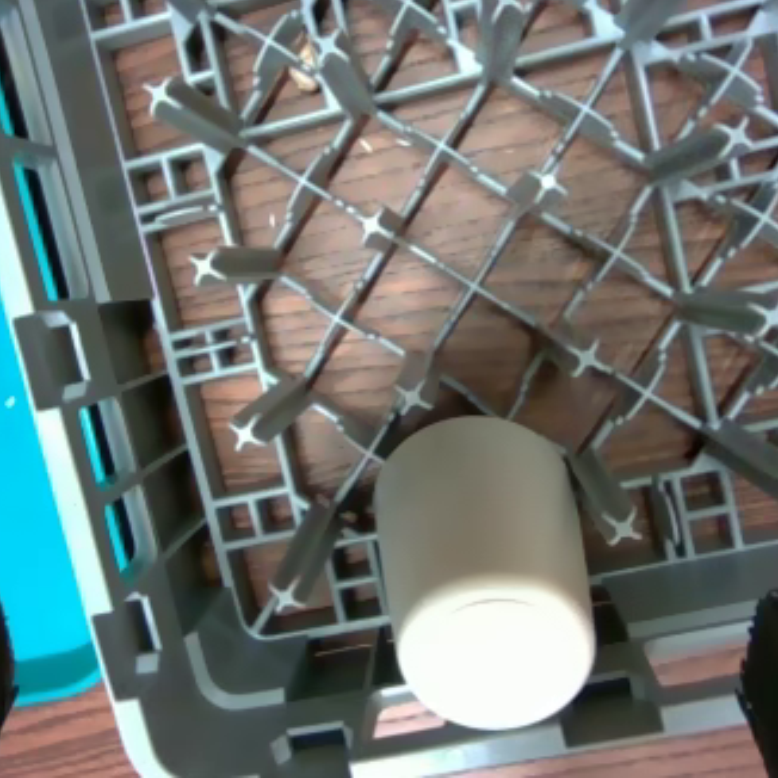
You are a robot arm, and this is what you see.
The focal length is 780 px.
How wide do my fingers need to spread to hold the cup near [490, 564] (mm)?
64mm.
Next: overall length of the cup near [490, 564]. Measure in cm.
10.2cm.
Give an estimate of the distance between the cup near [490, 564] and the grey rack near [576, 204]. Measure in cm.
15.3cm.
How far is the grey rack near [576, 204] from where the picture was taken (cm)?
30.6cm.
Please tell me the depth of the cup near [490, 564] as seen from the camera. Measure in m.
0.221m.
